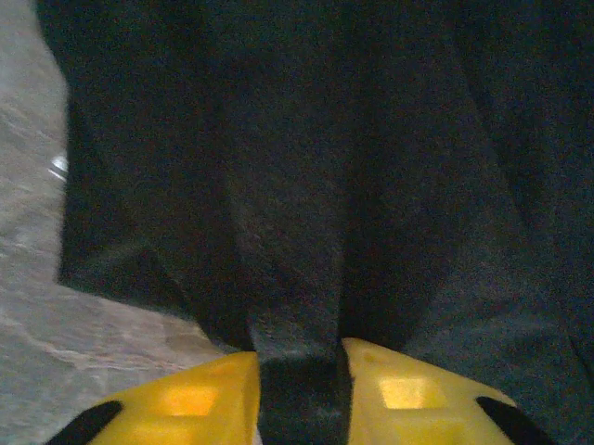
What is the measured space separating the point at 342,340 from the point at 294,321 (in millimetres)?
13

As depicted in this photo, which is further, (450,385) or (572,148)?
(572,148)

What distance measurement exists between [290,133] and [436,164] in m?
0.037

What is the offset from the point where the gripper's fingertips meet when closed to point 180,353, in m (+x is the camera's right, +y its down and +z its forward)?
(-0.031, 0.000, 0.003)

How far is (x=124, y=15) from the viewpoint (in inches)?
2.68

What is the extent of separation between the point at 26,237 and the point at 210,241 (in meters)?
0.040

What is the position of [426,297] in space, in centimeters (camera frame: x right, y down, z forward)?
(3.6, 2.0, 9.7)

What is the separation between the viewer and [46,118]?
0.073 metres

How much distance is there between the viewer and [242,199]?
0.083 m

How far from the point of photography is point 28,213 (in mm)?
78

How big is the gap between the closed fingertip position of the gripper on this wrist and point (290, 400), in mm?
14

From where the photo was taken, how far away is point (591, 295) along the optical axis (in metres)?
0.112

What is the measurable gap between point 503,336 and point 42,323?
124 mm

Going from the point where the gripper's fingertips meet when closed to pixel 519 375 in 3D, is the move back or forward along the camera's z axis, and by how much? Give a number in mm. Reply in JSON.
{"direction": "forward", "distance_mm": 19}

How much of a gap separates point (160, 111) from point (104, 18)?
0.062 feet

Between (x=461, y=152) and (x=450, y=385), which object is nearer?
(x=450, y=385)

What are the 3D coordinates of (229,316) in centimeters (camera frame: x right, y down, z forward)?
(-1.5, 2.3, 9.0)

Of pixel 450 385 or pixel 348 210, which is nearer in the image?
pixel 450 385

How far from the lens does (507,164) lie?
0.094 meters

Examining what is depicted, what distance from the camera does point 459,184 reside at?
0.299ft

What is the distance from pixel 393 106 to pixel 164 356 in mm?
85

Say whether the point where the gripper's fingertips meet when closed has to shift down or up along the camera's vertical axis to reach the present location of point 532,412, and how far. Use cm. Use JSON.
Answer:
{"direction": "down", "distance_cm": 2.9}

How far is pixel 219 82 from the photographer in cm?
7.5

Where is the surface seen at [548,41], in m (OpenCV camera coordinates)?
(0.060, -0.043, 0.085)

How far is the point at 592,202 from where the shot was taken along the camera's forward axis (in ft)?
0.333
